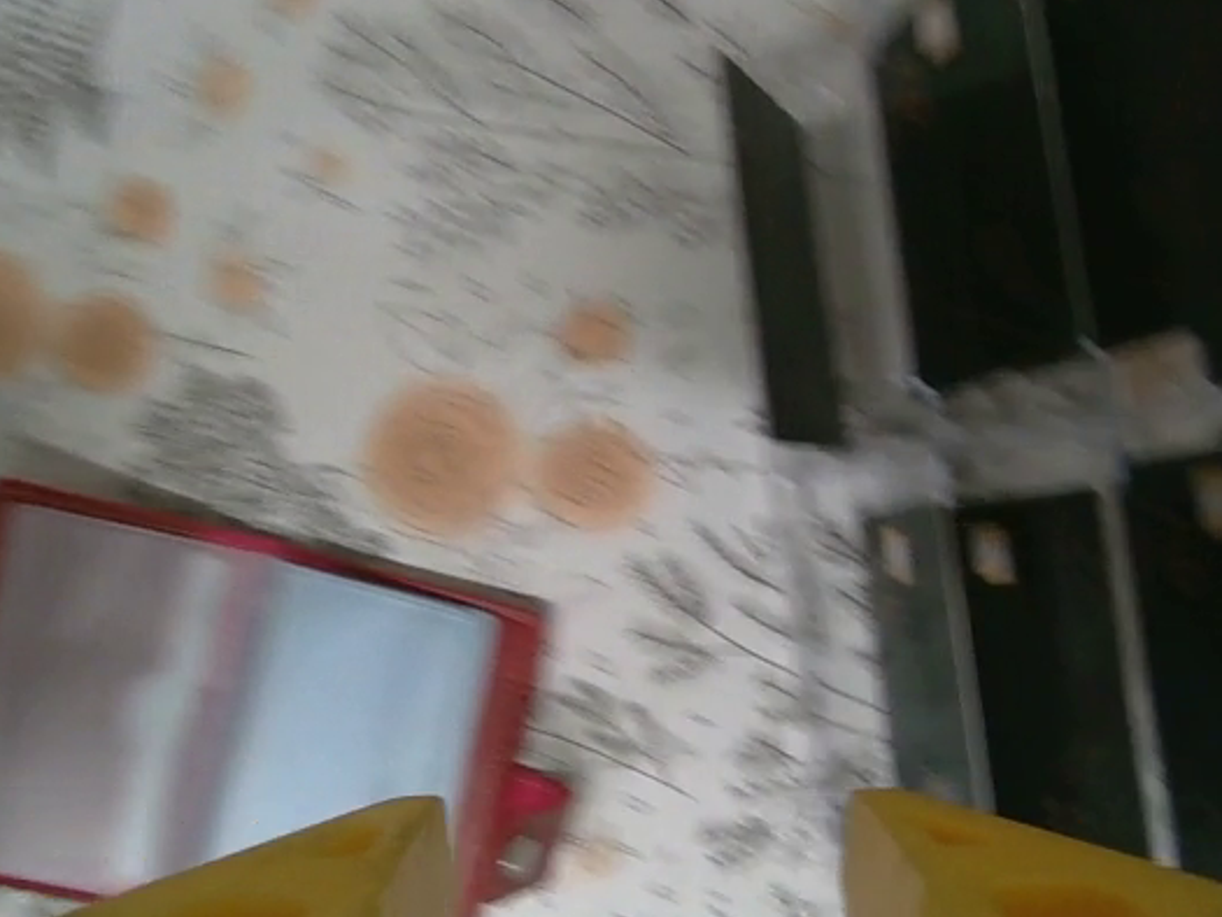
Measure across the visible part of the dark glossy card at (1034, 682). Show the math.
Physical span ~ 2.5 cm
Edge pixels: (981, 690), (1119, 670)
Span in pixels = sqrt((1119 - 981)**2 + (690 - 670)**2) = 139 px
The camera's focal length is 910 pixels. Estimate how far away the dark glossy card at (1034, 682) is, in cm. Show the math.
Distance = focal length * physical span / span in pixels = 910 * 2.5 / 139 = 16.4 cm
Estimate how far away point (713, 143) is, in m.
0.24
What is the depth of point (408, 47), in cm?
25.3
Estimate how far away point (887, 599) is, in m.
0.22
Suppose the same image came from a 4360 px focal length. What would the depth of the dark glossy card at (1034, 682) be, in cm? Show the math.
Distance = focal length * physical span / span in pixels = 4360 * 2.5 / 139 = 78.4 cm
